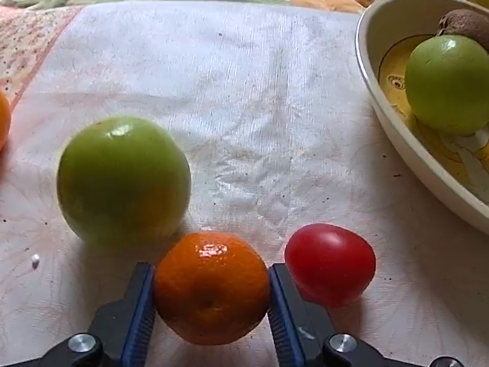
**Question:** If sunlight bounced off a mirror at the red tomato at (331, 262) and landed on the green apple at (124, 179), which way in the frame would the reflected light travel, right or left?
A: right B: left
**Answer:** B

**Question:** Sweeping your eyes across the image from right to left, which do you reach first, the green apple or the red tomato at (331, 262)?
A: the red tomato B: the green apple
**Answer:** A

**Question:** If a horizontal line sweeps up the photo from its bottom edge, which would it touch first, the red tomato at (331, 262) or the green apple?
A: the red tomato B: the green apple
**Answer:** A

